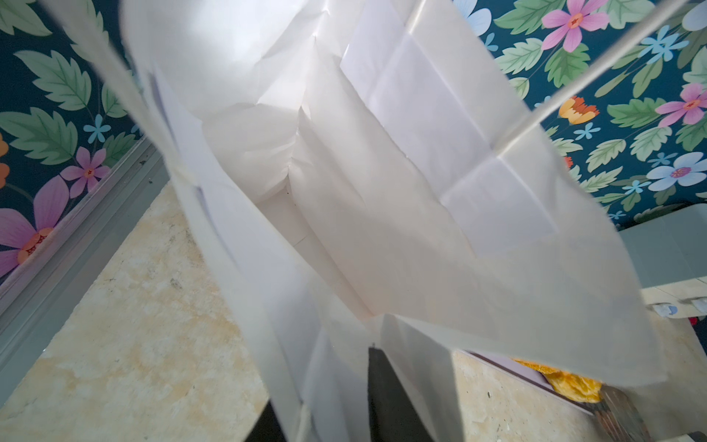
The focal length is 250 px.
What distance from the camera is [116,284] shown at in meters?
0.25

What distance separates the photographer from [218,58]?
10.3cm

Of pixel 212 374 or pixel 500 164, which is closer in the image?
pixel 500 164

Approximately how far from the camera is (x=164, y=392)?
0.22 meters

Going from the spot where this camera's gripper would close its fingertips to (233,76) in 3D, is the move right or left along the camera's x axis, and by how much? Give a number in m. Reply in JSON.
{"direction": "left", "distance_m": 0.052}

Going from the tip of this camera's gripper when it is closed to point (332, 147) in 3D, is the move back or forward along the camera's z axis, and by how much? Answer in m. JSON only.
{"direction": "forward", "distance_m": 0.088}

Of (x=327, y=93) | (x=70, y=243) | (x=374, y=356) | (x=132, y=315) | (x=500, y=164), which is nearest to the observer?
(x=374, y=356)

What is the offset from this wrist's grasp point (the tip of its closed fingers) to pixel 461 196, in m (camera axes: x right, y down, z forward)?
(0.063, -0.063, 0.036)

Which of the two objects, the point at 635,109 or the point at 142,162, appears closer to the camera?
the point at 142,162

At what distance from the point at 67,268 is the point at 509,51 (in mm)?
617

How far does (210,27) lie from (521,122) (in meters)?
0.13

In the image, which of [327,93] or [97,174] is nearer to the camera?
[327,93]

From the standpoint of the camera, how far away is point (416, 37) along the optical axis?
0.364 ft

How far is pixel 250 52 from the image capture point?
114 mm

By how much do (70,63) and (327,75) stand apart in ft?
0.95

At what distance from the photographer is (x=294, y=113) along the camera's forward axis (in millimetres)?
184

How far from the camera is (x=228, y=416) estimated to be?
0.23 metres

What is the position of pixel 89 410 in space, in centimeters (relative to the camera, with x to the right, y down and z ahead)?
(-21.0, 14.7, 20.4)

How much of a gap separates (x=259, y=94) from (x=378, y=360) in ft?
0.47

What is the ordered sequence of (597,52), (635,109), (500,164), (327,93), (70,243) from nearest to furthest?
(500,164) < (327,93) < (70,243) < (597,52) < (635,109)

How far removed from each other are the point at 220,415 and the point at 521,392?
388mm

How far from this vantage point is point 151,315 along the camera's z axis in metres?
0.24

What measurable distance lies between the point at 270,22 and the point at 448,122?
0.09 meters

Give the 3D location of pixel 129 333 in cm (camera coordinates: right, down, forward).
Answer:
(-20.2, 9.9, 23.3)

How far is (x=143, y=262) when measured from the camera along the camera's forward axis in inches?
10.25

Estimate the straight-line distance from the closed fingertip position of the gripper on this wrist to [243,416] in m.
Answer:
0.21

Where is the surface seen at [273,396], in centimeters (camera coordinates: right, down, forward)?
(-2.0, 4.6, 7.0)
